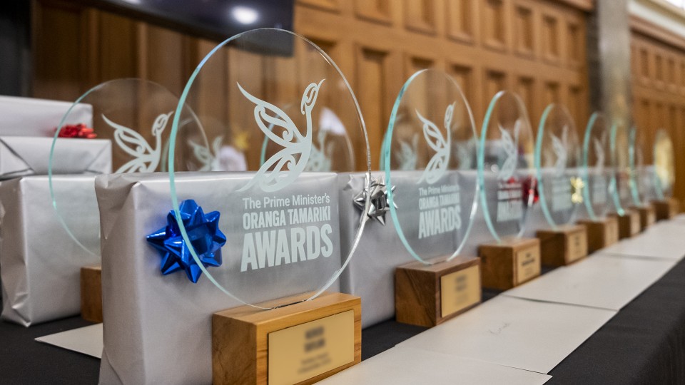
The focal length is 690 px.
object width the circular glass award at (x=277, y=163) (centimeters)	20.1
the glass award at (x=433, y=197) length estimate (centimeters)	23.2
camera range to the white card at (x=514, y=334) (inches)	22.7
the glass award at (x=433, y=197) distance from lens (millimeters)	632
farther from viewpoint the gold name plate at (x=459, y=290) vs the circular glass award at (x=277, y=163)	gold name plate
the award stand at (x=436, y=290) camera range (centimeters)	60.0
